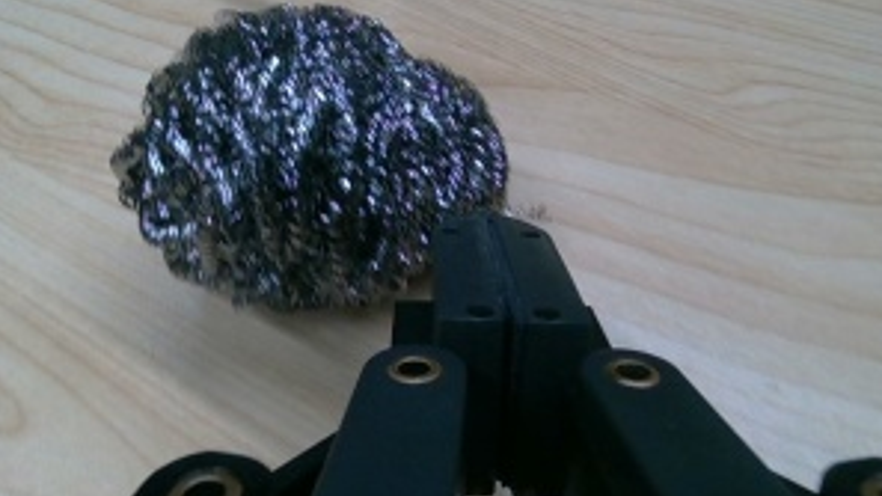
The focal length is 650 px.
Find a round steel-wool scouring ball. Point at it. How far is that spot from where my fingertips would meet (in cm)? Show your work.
Where the fingertips would meet: pixel (483, 283), depth: about 11.2 cm
Round steel-wool scouring ball: pixel (316, 141), depth: about 10.3 cm
Forward = object depth - fingertip depth = 10.3 - 11.2 = -0.9 cm
Right of the fingertips: about -2.7 cm
Down from the fingertips: about -2.3 cm
Total distance = sqrt(forward^2 + right^2 + down^2) = sqrt((-0.9)^2 + (-2.7)^2 + (-2.3)^2) = 3.7 cm
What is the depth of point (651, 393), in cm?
6.8
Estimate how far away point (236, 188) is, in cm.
10.2
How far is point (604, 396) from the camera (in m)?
0.068
